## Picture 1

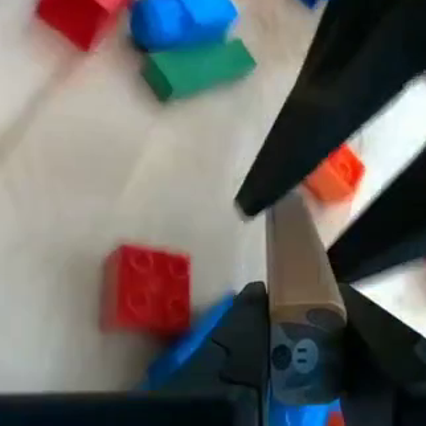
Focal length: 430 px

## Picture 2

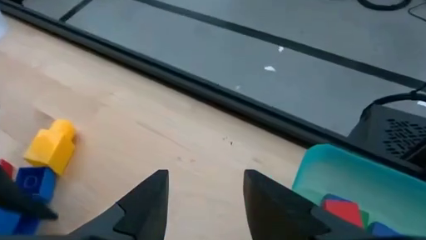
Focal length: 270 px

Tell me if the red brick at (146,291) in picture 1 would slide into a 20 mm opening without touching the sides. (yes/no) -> no
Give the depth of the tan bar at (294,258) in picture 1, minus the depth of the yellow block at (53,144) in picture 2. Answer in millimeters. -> -183 mm
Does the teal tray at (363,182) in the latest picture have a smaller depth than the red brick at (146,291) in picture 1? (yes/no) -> no
